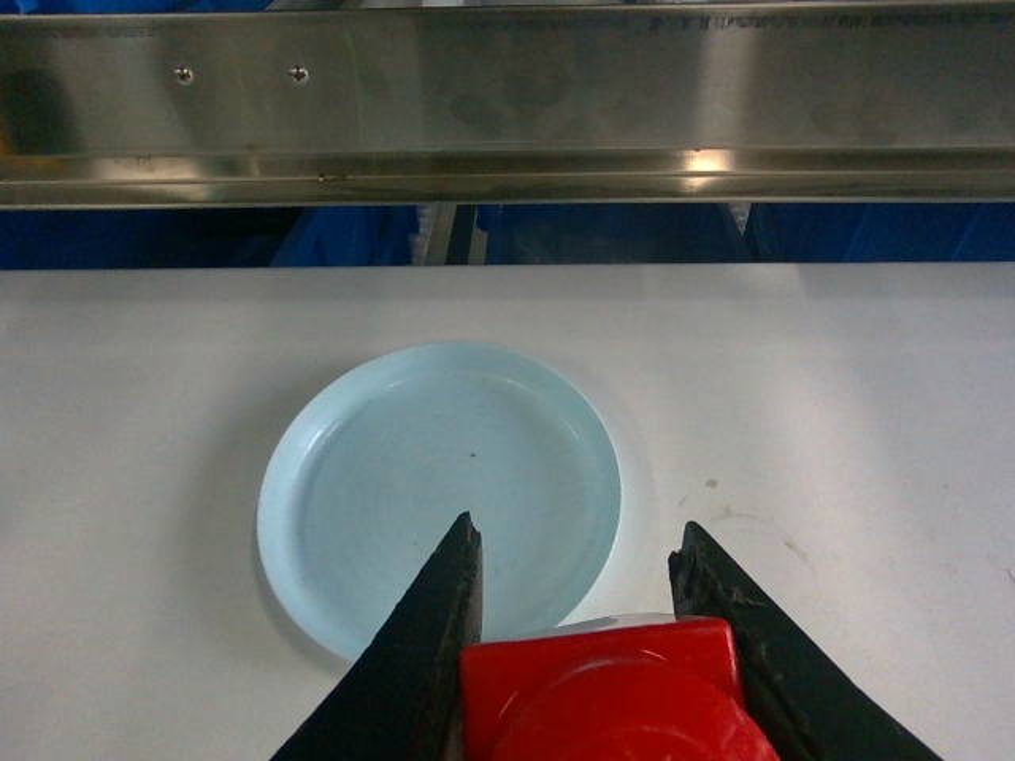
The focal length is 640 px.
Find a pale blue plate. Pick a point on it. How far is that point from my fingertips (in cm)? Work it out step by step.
Where the fingertips would meet: at (574, 534), depth ~ 10.1 cm
Pale blue plate: at (430, 460), depth ~ 35.3 cm
Forward = object depth - fingertip depth = 35.3 - 10.1 = 25.2 cm
Right of the fingertips ~ -5.8 cm
Down from the fingertips ~ 1.6 cm
Straight-line distance = sqrt(forward**2 + right**2 + down**2) = sqrt(25.2**2 + (-5.8)**2 + 1.6**2) = 25.9 cm
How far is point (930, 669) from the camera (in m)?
0.28
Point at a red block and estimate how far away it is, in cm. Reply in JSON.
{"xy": [611, 698], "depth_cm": 6.3}
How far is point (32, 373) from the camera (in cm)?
40.1
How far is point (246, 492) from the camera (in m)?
0.35
